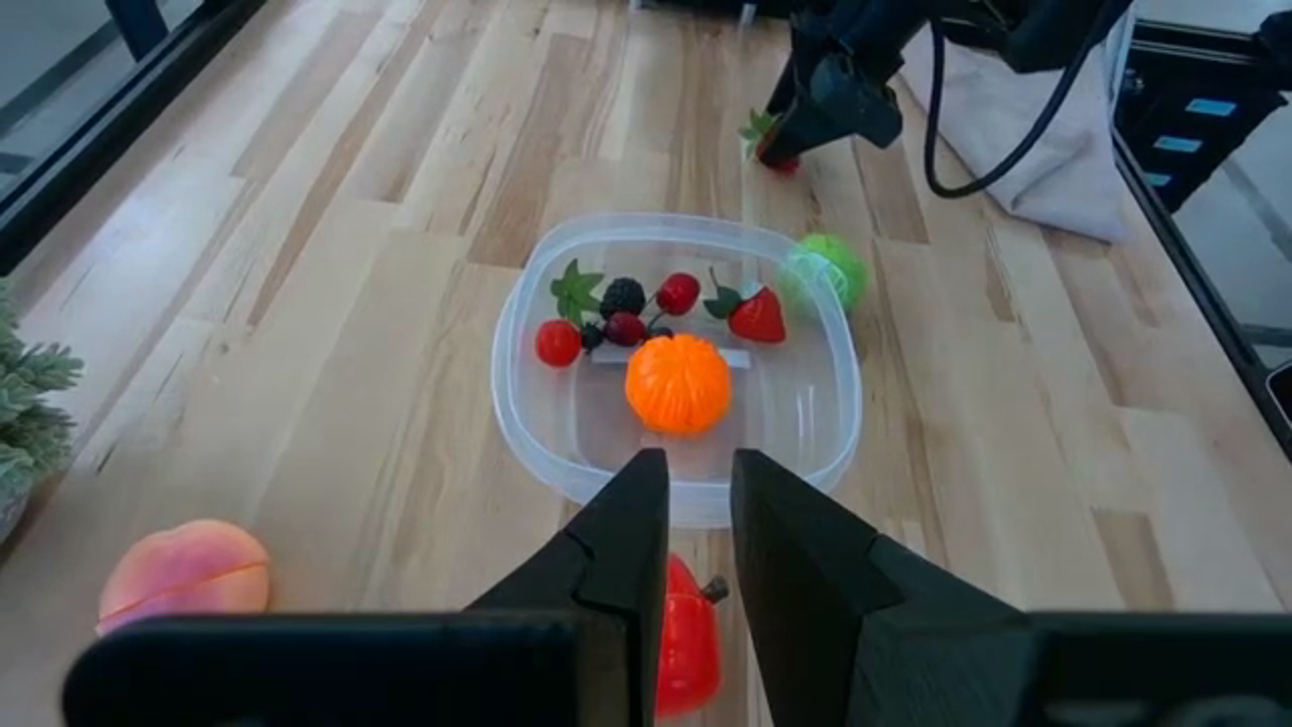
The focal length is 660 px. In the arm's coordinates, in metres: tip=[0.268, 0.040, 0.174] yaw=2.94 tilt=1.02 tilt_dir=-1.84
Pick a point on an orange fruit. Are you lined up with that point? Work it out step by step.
Orange fruit: pixel (679, 374)
Spot straight below the gripper: (631, 716)
Gap right in the image ≈ 0.017 m
Gap up in the image ≈ 0.138 m
Image right, in the arm's axes = (cos(yaw), sin(yaw)) = (cos(2.94), sin(2.94)) = (-0.980, 0.200)
Image up, in the arm's axes = (-sin(yaw), cos(yaw)) = (-0.200, -0.980)
Move = gap right · image right + gap up · image up = 0.017 · (-0.980, 0.200) + 0.138 · (-0.200, -0.980) = (-0.044, -0.132) m
Goal = tip + move = (0.268, 0.040) + (-0.044, -0.132) = (0.224, -0.092) m
Length of the move = √((-0.044)² + (-0.132)²) = 0.139 m
Lined up (within 0.02 m)? 0.139 ≥ 0.02, so no
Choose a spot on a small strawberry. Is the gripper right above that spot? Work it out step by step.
Small strawberry: pixel (751, 316)
Spot straight below the gripper: (631, 716)
Gap right in the image ≈ 0.060 m
Gap up in the image ≈ 0.192 m
Image right, in the arm's axes = (cos(yaw), sin(yaw)) = (cos(2.94), sin(2.94)) = (-0.980, 0.200)
Image up, in the arm's axes = (-sin(yaw), cos(yaw)) = (-0.200, -0.980)
Move = gap right · image right + gap up · image up = 0.060 · (-0.980, 0.200) + 0.192 · (-0.200, -0.980) = (-0.097, -0.176) m
Goal = tip + move = (0.268, 0.040) + (-0.097, -0.176) = (0.171, -0.136) m
Length of the move = √((-0.097)² + (-0.176)²) = 0.201 m
Lined up (within 0.02 m)? 0.201 ≥ 0.02, so no
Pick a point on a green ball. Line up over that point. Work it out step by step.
Green ball: pixel (822, 259)
Spot straight below the gripper: (631, 716)
Gap right in the image ≈ 0.102 m
Gap up in the image ≈ 0.227 m
Image right, in the arm's axes = (cos(yaw), sin(yaw)) = (cos(2.94), sin(2.94)) = (-0.980, 0.200)
Image up, in the arm's axes = (-sin(yaw), cos(yaw)) = (-0.200, -0.980)
Move = gap right · image right + gap up · image up = 0.102 · (-0.980, 0.200) + 0.227 · (-0.200, -0.980) = (-0.145, -0.202) m
Goal = tip + move = (0.268, 0.040) + (-0.145, -0.202) = (0.123, -0.162) m
Length of the move = √((-0.145)² + (-0.202)²) = 0.249 m
Lined up already (within 0.02 m)? 0.249 ≥ 0.02, so no
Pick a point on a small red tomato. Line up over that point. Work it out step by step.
Small red tomato: pixel (558, 344)
Spot straight below the gripper: (631, 716)
Gap right in the image ≈ -0.043 m
Gap up in the image ≈ 0.171 m
Image right, in the arm's axes = (cos(yaw), sin(yaw)) = (cos(2.94), sin(2.94)) = (-0.980, 0.200)
Image up, in the arm's axes = (-sin(yaw), cos(yaw)) = (-0.200, -0.980)
Move = gap right · image right + gap up · image up = -0.043 · (-0.980, 0.200) + 0.171 · (-0.200, -0.980) = (0.008, -0.176) m
Goal = tip + move = (0.268, 0.040) + (0.008, -0.176) = (0.276, -0.136) m
Length of the move = √(0.008² + (-0.176)²) = 0.176 m
Lined up already (within 0.02 m)? 0.176 ≥ 0.02, so no
